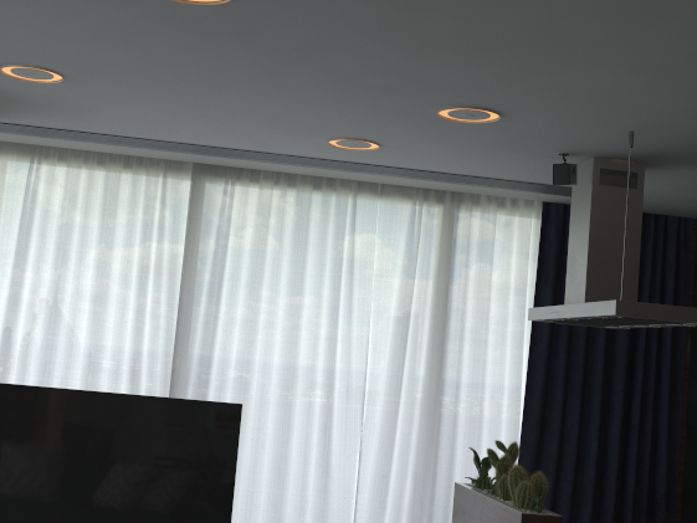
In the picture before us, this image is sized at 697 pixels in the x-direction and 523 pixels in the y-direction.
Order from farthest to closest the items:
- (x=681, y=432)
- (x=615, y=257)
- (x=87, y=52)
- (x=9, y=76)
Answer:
(x=681, y=432) > (x=615, y=257) > (x=9, y=76) > (x=87, y=52)

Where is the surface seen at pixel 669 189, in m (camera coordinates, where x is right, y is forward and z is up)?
(1.65, 5.76, 0.37)

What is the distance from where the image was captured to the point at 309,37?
3559 mm

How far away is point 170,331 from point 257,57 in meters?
2.65

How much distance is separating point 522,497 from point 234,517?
2.02 meters

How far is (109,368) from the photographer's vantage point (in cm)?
612

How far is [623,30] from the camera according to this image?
3240 mm

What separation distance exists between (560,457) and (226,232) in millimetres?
2323

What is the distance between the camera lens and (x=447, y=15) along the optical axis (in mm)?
3225

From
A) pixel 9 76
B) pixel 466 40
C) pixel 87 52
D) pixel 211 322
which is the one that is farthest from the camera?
pixel 211 322

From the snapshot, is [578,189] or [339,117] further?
[578,189]

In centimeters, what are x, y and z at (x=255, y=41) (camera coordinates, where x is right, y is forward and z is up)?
(-31, 365, 74)

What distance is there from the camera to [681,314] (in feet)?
14.7

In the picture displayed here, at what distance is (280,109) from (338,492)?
99.9 inches

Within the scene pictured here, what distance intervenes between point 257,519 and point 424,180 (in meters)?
2.11

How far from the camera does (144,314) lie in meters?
6.13

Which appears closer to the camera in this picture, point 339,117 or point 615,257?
point 339,117

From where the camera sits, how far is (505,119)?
14.7 feet

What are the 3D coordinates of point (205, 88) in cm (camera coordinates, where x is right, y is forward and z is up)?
(-57, 437, 69)

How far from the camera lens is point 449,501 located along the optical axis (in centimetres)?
634

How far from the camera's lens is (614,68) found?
12.0 feet

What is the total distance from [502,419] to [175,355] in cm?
193
